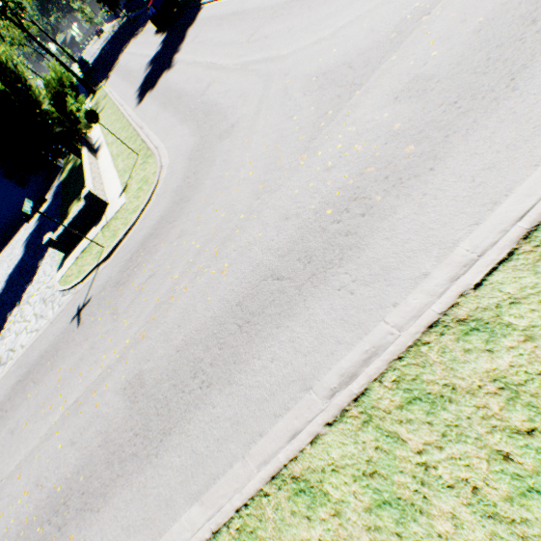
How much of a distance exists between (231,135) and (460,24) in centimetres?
583

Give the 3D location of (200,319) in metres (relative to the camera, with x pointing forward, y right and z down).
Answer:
(6.20, -1.42, 1.00)

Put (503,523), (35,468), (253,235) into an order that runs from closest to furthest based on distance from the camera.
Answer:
(503,523) < (253,235) < (35,468)

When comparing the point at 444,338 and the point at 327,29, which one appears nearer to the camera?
the point at 444,338

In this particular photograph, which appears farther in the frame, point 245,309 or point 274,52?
point 274,52

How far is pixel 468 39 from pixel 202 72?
11.8 metres

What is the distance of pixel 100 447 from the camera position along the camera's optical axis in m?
6.12

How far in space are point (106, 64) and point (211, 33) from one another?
34740 mm

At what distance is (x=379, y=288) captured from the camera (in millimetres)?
4299

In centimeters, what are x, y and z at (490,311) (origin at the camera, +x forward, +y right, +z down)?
(331, 237, 45)

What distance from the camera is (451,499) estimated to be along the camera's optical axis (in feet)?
9.09

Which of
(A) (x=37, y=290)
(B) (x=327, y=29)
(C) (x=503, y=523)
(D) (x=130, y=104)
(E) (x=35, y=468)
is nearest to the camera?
(C) (x=503, y=523)

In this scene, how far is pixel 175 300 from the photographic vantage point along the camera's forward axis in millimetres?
7016

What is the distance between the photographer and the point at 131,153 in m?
14.4

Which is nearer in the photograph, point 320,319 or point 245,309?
point 320,319

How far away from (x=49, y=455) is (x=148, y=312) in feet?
12.9

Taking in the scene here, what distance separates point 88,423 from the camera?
674cm

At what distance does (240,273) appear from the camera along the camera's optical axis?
242 inches

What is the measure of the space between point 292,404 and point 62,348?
8300 millimetres

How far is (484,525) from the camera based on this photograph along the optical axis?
8.45ft

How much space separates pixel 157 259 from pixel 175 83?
40.1 ft

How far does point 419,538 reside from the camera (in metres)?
2.77

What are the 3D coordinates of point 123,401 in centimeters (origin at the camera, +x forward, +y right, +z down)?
(639, -306, 275)
